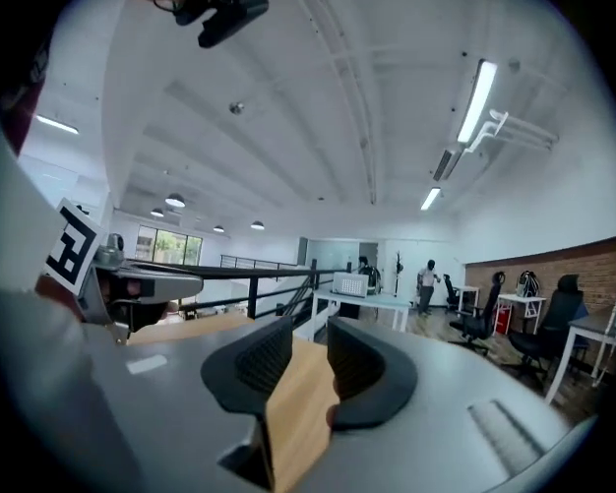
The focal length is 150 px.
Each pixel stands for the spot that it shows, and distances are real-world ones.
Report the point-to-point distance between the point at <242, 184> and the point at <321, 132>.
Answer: Approx. 9.4 ft.
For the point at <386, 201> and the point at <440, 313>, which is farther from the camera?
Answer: The point at <386, 201>.
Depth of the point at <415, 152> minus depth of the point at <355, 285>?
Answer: Approx. 1.3 ft.
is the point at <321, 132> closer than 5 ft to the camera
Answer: No.
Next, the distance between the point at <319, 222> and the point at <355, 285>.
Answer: Approx. 12.6 ft.
